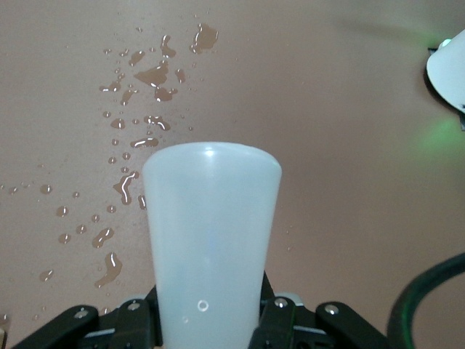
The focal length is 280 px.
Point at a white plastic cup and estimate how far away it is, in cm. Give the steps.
Location: (212, 192)
Edge pixels: (152, 245), (267, 245)
Size in the image = 267 - 152 = 115 px
Physical size ≈ 5.2 cm
Depth = focal length · physical size / size in the image = 280 · 5.2 / 115 = 12.7 cm
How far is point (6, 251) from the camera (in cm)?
27.0
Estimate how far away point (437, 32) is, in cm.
56.3
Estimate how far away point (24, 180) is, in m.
0.298
